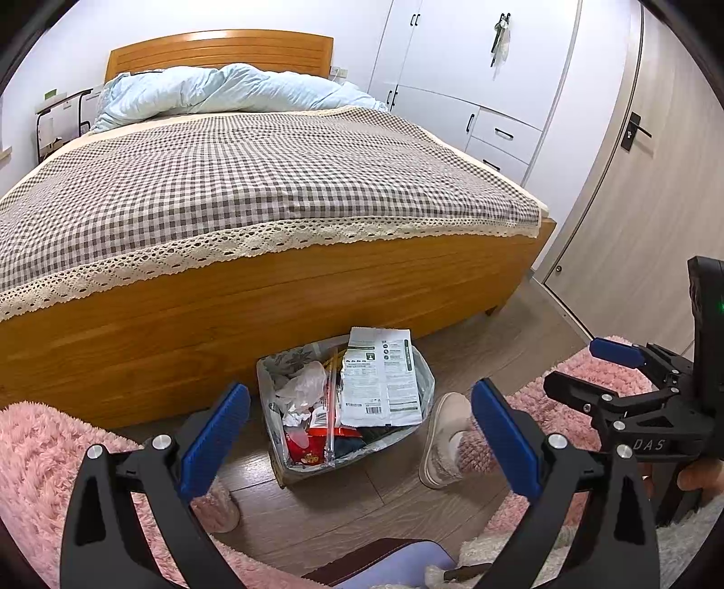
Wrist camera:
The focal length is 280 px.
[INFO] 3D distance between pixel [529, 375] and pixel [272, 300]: 84.8 cm
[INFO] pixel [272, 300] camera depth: 36.7 cm
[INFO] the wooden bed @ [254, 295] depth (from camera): 34.2 cm
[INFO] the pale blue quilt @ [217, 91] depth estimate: 77.2 cm
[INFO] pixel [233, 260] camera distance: 29.3 cm
